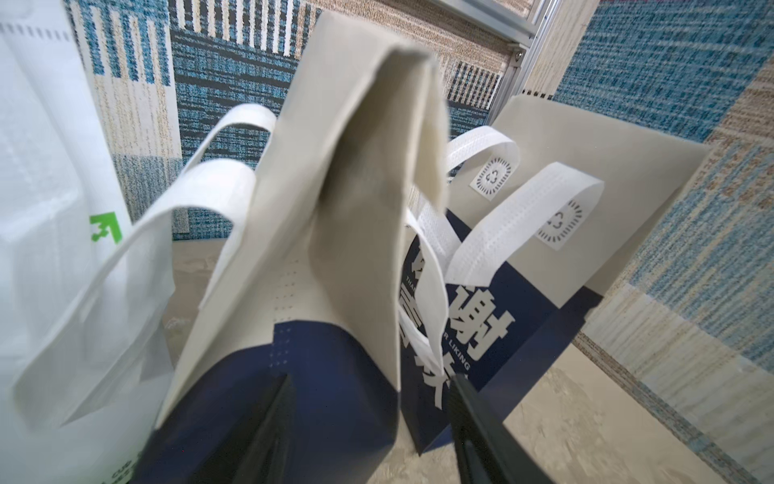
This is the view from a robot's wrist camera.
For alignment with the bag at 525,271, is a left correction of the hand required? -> no
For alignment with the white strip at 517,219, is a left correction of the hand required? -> no
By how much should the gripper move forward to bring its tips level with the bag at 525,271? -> 9.1 cm
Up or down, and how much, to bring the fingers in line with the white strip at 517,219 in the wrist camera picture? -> up: 3.0 cm
